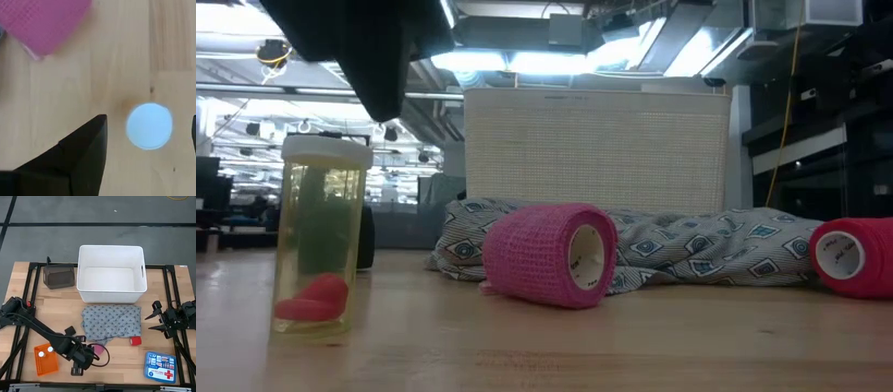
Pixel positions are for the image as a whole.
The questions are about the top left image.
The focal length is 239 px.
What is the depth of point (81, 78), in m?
0.188
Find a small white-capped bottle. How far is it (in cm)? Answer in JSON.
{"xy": [150, 125], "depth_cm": 12.8}
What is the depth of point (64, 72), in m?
0.186
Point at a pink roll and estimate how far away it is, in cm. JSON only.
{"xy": [41, 1], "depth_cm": 13.9}
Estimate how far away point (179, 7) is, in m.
0.194
